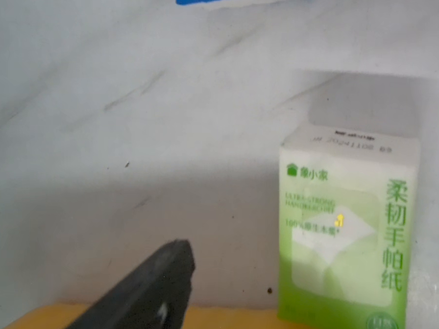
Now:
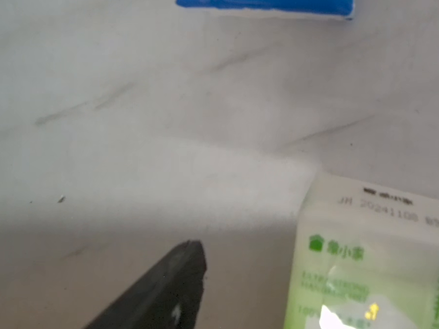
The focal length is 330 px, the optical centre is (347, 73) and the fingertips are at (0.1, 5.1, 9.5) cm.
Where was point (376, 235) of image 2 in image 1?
[338, 161]
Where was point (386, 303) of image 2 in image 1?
[349, 213]
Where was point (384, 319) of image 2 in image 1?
[349, 226]
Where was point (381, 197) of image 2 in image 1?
[348, 136]
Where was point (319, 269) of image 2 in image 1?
[297, 189]
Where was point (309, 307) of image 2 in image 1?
[293, 220]
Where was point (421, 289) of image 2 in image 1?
[374, 199]
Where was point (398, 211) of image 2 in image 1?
[358, 144]
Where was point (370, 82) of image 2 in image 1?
[336, 45]
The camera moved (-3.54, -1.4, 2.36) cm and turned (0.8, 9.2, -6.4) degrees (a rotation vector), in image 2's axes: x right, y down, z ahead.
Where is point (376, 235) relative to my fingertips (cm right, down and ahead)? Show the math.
Match in image 1: (338, 161)
Lens distortion: small
Corrected for the turn = (338, 161) rotated by (-0.8, -9.2, 6.4) degrees = (274, 163)
Parallax in x = 274 - 376 = -102 px
Pixels from centre = 274 - 347 = -73 px
Depth = (focal length · move right - pixels from centre · move ahead) / parallax = (330 · (-3.54) - (-73) · 2.36) / (-102) = (-1168.2 - (-172.28)) / (-102) = -995.92 / (-102) = 9.8 cm
Right of the camera ≈ 0.9 cm
Down from the camera ≈ 4.5 cm
Offset = (right, down, depth) - fingertips = (0.9, 4.5, 9.8) - (0.1, 5.1, 9.5) = (0.8, -0.6, 0.3) cm
Between the fingers? maybe
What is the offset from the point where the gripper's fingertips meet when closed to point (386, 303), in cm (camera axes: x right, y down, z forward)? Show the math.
Match in image 1: (349, 213)
Lens distortion: small
Corrected for the turn = (349, 213) rotated by (-0.8, -9.2, 6.4) degrees = (279, 217)
Parallax in x = 279 - 386 = -107 px
Pixels from centre = 279 - 347 = -68 px
Depth = (focal length · move right - pixels from centre · move ahead) / parallax = (330 · (-3.54) - (-68) · 2.36) / (-107) = (-1168.2 - (-160.48)) / (-107) = -1007.72 / (-107) = 9.4 cm
Right of the camera ≈ 1.1 cm
Down from the camera ≈ 6.1 cm
Offset = (right, down, depth) - fingertips = (1.1, 6.1, 9.4) - (0.1, 5.1, 9.5) = (1.0, 1.0, -0.1) cm
Between the fingers? yes
